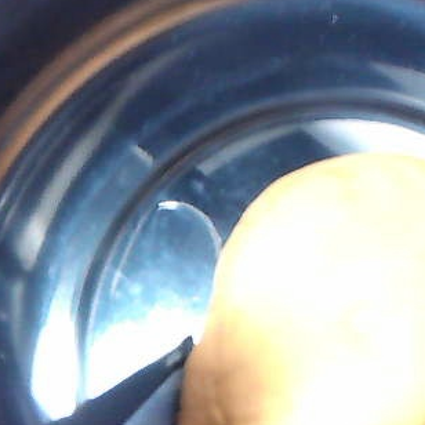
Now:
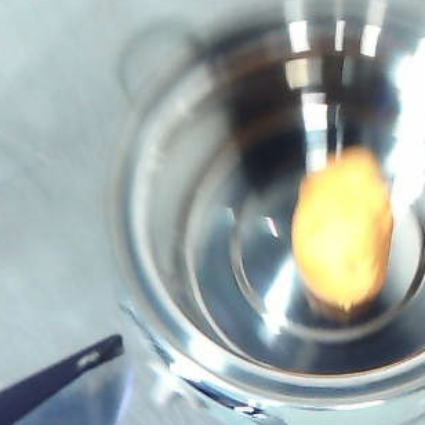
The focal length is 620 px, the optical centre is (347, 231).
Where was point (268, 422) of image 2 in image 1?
out of view
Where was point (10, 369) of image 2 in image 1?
out of view
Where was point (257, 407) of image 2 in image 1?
out of view
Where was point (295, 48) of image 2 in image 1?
out of view
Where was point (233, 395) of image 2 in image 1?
out of view
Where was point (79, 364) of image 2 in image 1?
on the gripper
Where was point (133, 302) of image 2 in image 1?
out of view
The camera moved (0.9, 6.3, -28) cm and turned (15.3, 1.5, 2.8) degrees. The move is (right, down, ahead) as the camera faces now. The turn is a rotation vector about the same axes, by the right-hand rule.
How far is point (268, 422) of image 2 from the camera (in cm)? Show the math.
Match in image 1: out of view, so can't triangulate
Depth ≈ 33.7 cm
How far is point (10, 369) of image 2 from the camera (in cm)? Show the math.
Match in image 1: out of view, so can't triangulate
Depth ≈ 43.1 cm
